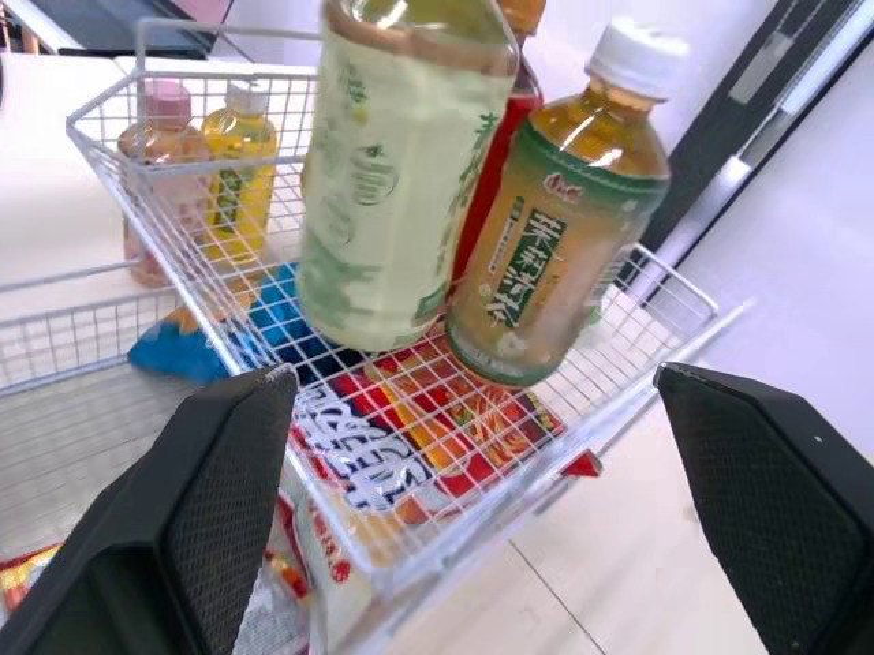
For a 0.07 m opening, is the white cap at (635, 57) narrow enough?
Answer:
yes
